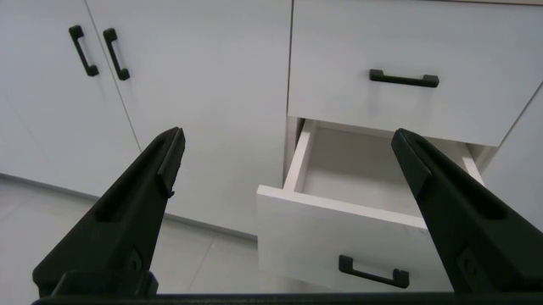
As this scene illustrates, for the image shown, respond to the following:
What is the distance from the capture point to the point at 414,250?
0.382 metres

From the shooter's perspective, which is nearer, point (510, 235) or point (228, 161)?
point (510, 235)

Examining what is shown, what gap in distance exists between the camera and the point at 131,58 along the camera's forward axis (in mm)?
555

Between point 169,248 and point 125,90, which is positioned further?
point 169,248

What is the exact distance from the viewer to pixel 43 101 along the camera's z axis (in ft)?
2.298

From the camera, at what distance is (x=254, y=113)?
0.563m

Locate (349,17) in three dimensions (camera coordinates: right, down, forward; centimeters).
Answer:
(11.7, -21.5, 41.4)

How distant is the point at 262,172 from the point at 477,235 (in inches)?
23.04

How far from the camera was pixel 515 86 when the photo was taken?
1.372 ft

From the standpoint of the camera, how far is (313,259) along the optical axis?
462 mm

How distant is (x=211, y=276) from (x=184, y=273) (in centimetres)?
8.5

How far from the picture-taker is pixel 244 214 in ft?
2.543

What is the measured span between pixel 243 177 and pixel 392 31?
43.8cm

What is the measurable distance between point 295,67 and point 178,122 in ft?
0.989

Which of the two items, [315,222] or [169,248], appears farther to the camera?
[169,248]

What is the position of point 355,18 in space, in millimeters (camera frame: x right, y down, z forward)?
(125, -213, 413)

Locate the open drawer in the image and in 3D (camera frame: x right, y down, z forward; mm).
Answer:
(365, 183), at (217, 55, 648)

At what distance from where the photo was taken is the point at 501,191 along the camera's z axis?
0.525m
